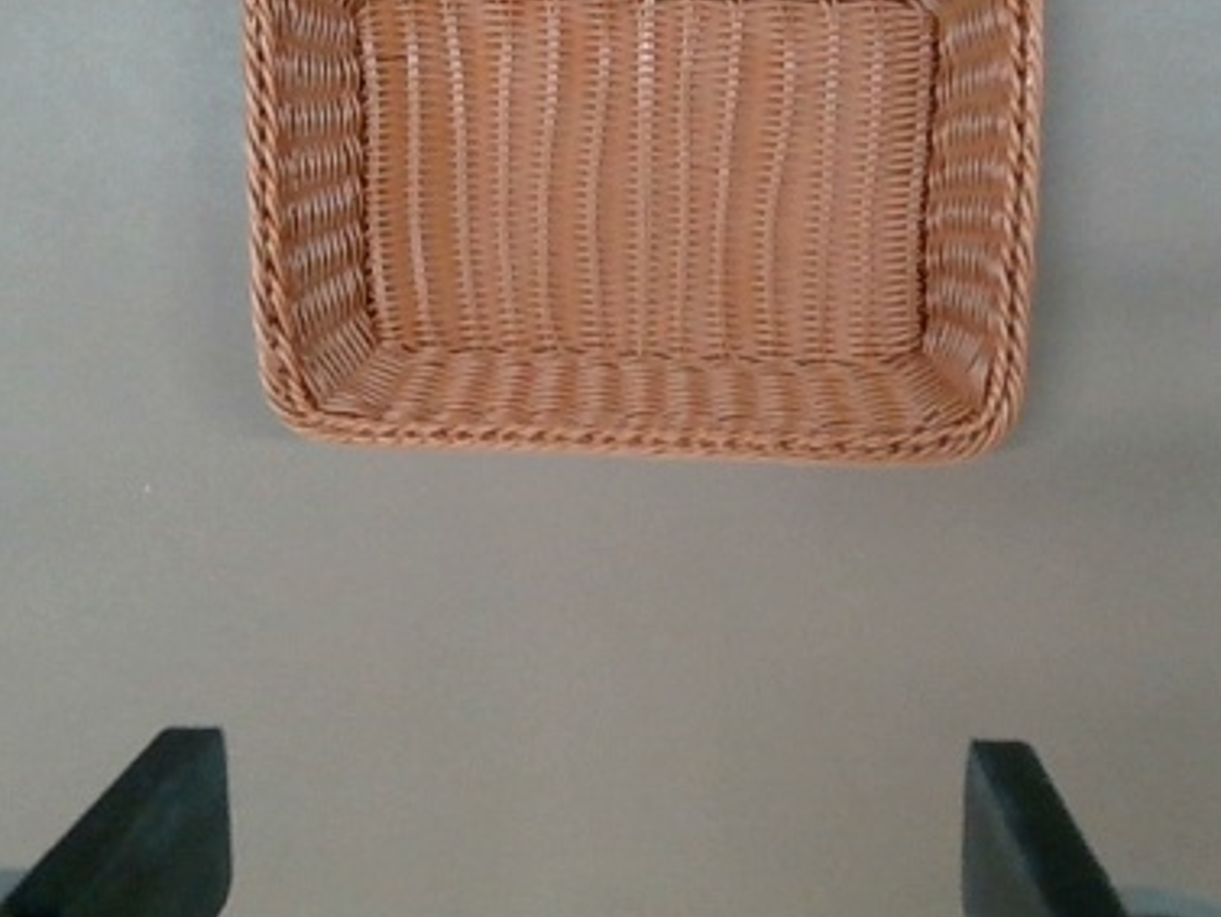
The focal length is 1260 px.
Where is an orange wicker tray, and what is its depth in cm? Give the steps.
Pixel: (642, 173)
Edge pixels: (249, 164), (1036, 182)
Size in pixels = √((1036 - 249)² + (182 - 164)²) = 787 px
Actual size ≈ 34.5 cm
Distance from the camera = focal length × actual size / size in pixels = 1260 × 34.5 / 787 = 55.2 cm
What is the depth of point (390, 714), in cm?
65.5
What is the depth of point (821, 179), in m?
0.601
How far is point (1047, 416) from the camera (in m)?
0.621
